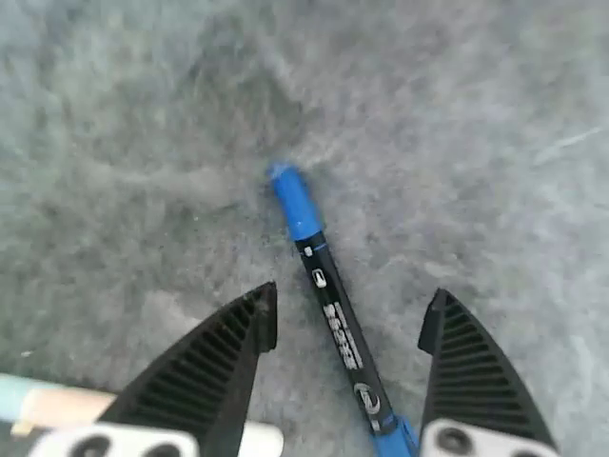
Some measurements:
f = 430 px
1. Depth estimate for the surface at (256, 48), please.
141 mm
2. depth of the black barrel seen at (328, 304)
143 mm
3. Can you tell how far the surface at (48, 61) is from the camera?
132 mm
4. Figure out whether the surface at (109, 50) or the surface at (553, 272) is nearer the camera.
The surface at (109, 50)
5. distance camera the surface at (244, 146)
143 mm
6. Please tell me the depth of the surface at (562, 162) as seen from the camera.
162 mm
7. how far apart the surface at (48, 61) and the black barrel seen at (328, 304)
117 mm
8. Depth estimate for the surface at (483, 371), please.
96 mm
